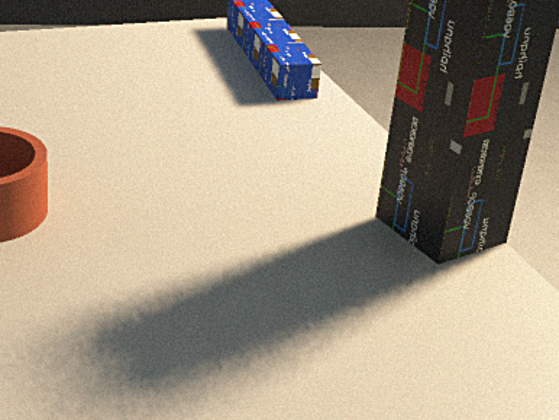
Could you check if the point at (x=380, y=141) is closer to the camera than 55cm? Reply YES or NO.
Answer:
NO
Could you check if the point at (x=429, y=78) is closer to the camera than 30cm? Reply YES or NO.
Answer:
NO
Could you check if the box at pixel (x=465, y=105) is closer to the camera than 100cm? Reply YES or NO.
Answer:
YES
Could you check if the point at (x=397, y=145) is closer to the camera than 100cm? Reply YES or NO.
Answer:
YES
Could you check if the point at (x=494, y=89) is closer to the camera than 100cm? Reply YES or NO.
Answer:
YES
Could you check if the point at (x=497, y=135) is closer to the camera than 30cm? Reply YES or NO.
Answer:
NO
